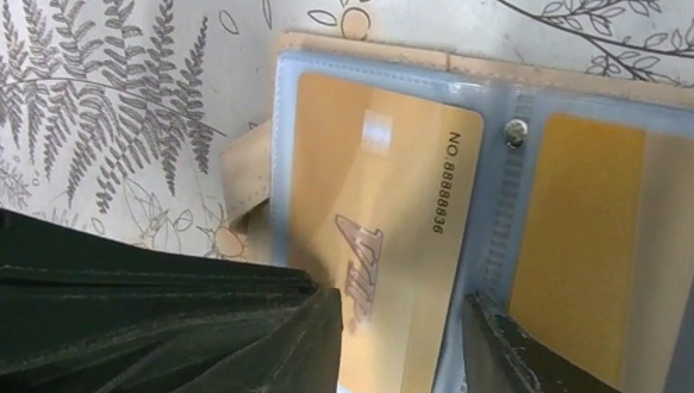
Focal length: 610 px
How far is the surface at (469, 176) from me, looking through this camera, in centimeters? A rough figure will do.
Approx. 14cm

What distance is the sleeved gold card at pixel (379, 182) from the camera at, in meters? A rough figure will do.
Approx. 0.16m

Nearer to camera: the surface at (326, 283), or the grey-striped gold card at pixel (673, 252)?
The grey-striped gold card at pixel (673, 252)

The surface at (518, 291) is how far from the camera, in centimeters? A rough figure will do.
Approx. 14cm

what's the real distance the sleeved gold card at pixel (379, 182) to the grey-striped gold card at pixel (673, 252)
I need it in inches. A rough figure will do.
Approx. 3in

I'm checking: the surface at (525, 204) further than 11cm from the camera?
Yes

